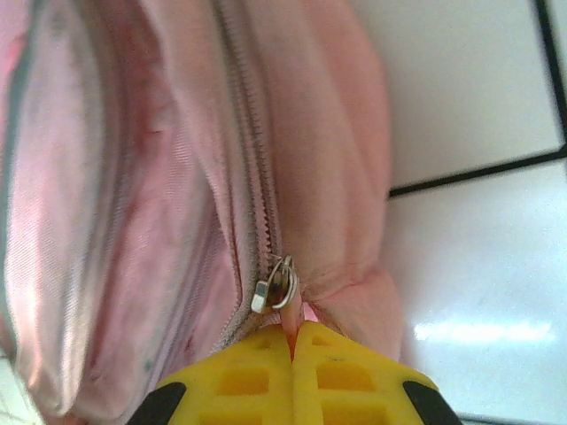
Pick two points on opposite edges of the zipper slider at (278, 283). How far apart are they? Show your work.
True size ≈ 1.4 cm
Edge pixels: (260, 314), (292, 262)
Apparent size = sqrt((292 - 260)^2 + (314 - 262)^2) = 61 px
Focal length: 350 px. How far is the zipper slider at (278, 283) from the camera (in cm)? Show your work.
Distance from the camera = focal length * true size / apparent size = 350 * 1.4 / 61 = 8.0 cm
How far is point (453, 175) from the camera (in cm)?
12.4
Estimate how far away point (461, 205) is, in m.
0.125
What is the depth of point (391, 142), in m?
0.132
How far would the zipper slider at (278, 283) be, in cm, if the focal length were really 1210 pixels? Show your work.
Distance from the camera = focal length * true size / apparent size = 1210 * 1.4 / 61 = 27.8 cm
